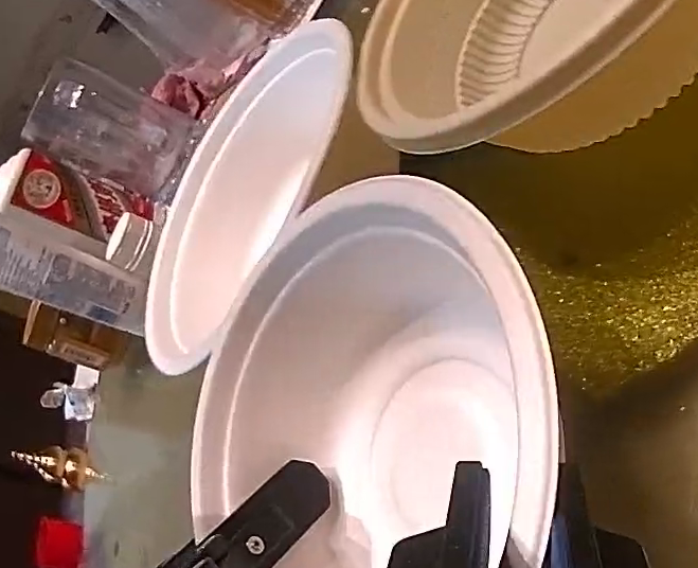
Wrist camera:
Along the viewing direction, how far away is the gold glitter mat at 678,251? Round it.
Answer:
Roughly 16 cm from the viewpoint.
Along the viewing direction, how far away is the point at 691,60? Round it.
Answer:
Roughly 14 cm from the viewpoint.
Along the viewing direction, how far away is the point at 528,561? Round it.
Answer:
Roughly 10 cm from the viewpoint.
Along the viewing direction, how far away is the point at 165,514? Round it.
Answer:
Roughly 41 cm from the viewpoint.
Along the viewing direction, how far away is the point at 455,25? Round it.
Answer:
Roughly 23 cm from the viewpoint.
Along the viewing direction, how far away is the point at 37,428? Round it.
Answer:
Roughly 139 cm from the viewpoint.
